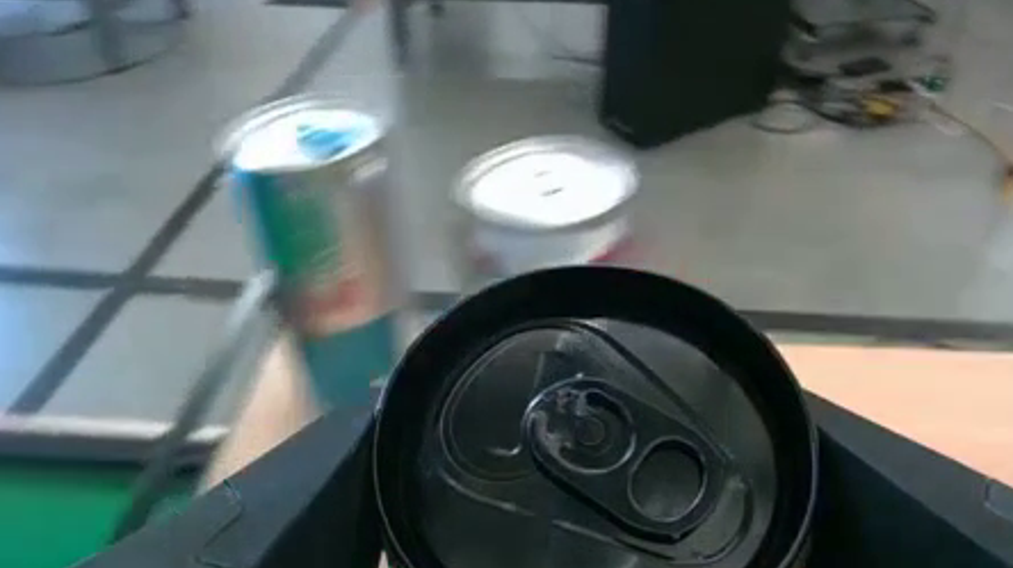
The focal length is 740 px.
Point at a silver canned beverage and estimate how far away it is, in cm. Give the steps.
Location: (541, 190)
Edge pixels: (462, 217), (636, 190)
Apparent span = sqrt((636 - 462)^2 + (217 - 190)^2) = 176 px
Actual span: about 5.8 cm
Depth = focal length * actual span / apparent span = 740 * 5.8 / 176 = 24.4 cm
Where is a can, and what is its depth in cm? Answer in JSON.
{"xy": [302, 156], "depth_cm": 24.0}
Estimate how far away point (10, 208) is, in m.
2.19
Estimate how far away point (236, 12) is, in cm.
332.8
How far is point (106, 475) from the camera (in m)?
0.48
